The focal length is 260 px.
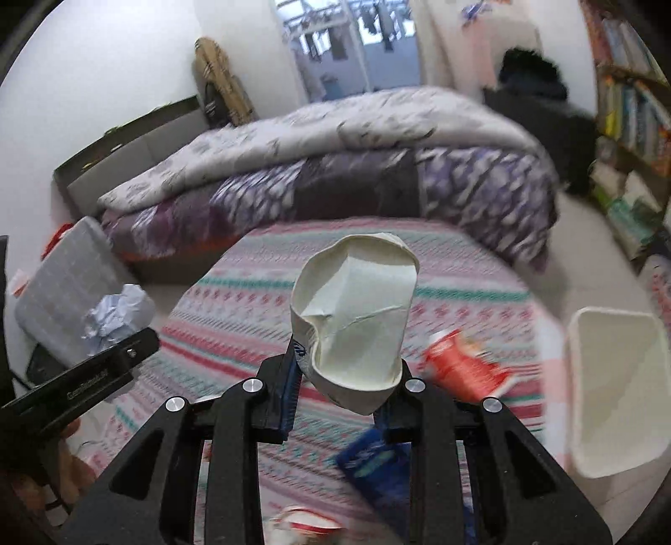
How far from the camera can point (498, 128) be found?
418 mm

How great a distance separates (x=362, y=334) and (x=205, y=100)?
2.721 m

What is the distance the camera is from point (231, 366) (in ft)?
1.049

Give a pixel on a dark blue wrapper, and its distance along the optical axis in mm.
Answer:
[373,461], 159 mm

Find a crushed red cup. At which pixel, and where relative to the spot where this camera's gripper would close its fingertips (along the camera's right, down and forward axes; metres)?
(457, 365), offset (0.110, 0.047, 0.079)

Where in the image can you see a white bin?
[617, 390]

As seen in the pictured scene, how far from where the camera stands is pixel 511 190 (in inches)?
14.91

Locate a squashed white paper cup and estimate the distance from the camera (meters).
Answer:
(356, 318), 0.081 meters

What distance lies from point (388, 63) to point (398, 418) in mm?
2686

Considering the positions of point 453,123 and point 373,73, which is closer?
point 453,123

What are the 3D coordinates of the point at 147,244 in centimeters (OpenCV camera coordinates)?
(-73.9, -11.6, 81.6)

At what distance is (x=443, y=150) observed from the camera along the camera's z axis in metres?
0.443

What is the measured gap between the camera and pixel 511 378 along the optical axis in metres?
0.177

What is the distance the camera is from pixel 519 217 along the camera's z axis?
1.231 ft

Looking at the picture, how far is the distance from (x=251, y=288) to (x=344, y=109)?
39.00 inches

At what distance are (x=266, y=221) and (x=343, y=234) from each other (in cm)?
21.2

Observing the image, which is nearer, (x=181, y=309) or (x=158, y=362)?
(x=158, y=362)

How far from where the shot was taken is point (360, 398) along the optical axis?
2.88 inches

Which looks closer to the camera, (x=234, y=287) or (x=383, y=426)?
(x=383, y=426)

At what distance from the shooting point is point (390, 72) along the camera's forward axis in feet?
6.052

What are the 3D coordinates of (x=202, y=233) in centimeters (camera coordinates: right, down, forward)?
(-38.0, -11.6, 66.3)
